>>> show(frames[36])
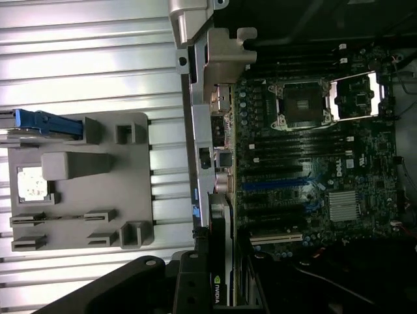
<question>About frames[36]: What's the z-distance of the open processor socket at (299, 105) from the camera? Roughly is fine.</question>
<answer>386mm</answer>
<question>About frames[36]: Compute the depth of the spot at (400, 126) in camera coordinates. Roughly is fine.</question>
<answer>398mm</answer>
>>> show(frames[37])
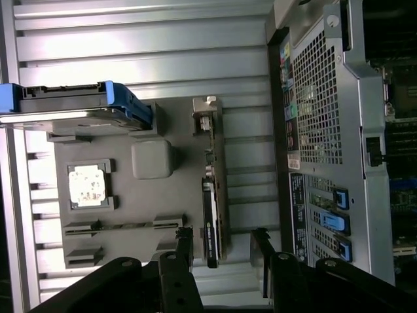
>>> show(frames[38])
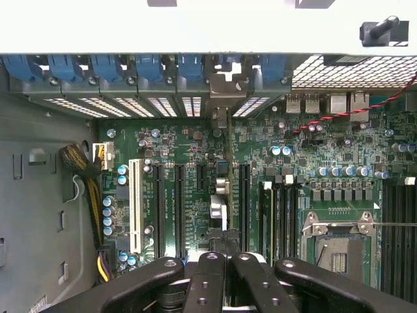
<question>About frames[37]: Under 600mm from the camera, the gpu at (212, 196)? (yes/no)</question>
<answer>yes</answer>
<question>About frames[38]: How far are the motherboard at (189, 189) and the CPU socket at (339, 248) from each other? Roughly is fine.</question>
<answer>158mm</answer>
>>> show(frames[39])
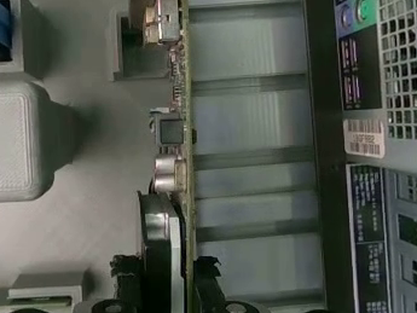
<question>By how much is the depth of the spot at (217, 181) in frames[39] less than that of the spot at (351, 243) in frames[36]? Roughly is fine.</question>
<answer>121mm</answer>
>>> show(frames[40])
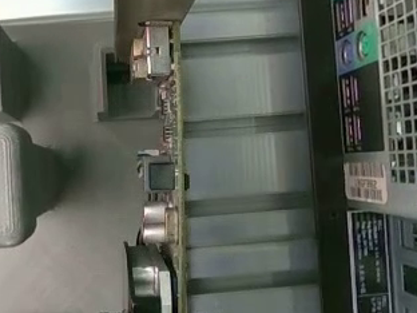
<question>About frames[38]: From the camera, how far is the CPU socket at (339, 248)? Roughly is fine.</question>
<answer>250mm</answer>
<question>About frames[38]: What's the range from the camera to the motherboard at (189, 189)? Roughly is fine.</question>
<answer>245mm</answer>
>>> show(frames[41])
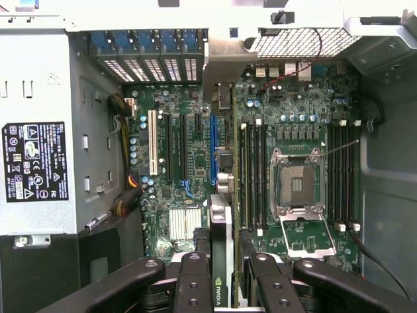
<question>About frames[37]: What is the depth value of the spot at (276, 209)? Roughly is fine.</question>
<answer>338mm</answer>
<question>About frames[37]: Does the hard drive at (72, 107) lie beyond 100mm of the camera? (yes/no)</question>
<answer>yes</answer>
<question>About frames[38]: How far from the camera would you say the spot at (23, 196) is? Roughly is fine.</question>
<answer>146mm</answer>
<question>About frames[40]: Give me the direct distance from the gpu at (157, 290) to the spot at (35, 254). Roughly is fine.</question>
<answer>130mm</answer>
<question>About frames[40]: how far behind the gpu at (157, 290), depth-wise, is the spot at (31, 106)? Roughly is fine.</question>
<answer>111mm</answer>
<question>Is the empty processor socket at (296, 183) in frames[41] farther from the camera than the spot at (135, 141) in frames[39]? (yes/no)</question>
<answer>yes</answer>
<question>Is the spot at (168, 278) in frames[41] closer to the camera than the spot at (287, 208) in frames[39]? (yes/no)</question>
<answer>yes</answer>
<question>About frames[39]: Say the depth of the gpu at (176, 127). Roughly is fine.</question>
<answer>152mm</answer>
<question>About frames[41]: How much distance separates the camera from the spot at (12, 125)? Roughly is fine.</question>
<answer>208mm</answer>
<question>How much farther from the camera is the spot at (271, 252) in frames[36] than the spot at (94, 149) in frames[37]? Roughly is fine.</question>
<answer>61mm</answer>
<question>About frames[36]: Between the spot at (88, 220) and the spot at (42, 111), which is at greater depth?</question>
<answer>the spot at (88, 220)</answer>
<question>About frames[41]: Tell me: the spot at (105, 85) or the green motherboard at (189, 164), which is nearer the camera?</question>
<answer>the spot at (105, 85)</answer>
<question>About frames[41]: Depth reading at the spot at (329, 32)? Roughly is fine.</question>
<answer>236mm</answer>
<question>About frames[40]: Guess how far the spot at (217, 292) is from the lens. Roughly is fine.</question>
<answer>269mm</answer>
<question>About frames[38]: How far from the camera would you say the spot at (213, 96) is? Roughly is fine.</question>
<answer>141mm</answer>
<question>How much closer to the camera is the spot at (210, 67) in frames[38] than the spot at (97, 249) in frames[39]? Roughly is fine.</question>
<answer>117mm</answer>
